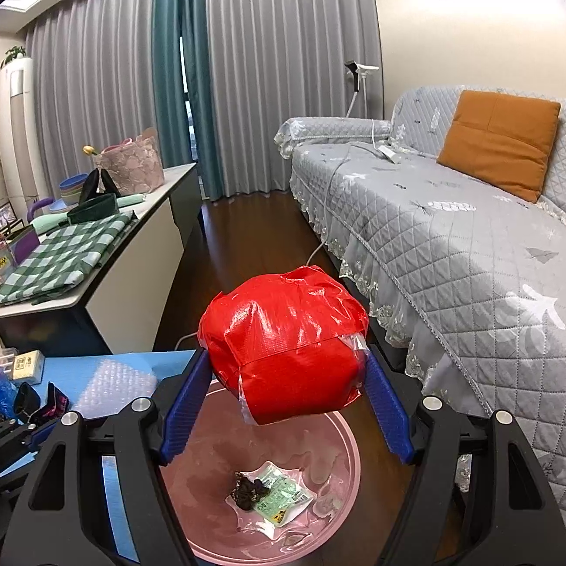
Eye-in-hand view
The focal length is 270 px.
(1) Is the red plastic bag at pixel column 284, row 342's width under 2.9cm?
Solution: No.
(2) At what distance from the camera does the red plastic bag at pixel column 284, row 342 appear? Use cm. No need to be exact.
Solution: 10cm.
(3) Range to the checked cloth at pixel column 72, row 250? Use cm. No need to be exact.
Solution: 38cm.
